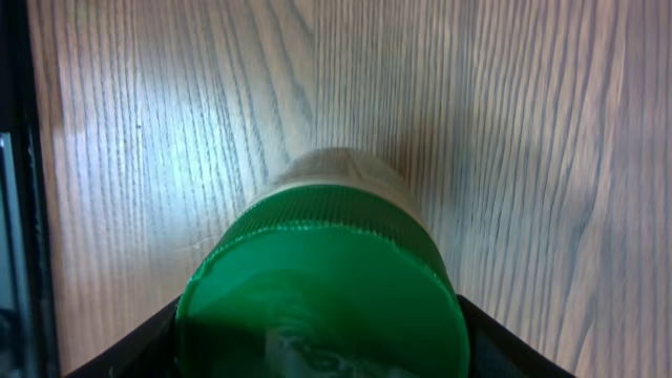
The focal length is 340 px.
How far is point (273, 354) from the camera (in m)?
0.072
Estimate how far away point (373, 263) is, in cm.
6.6
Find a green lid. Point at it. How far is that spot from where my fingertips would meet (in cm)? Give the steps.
Where the fingertips would meet: at (332, 312), depth ≈ 9.5 cm
Green lid: at (322, 243), depth ≈ 6.6 cm
Ahead = object depth − fingertip depth = 6.6 − 9.5 = -2.9 cm
Right of the fingertips ≈ -0.2 cm
Down from the fingertips ≈ -2.4 cm
Straight-line distance = √(ahead² + right² + down²) = √((-2.9)² + (-0.2)² + (-2.4)²) = 3.8 cm
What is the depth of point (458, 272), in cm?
20.2
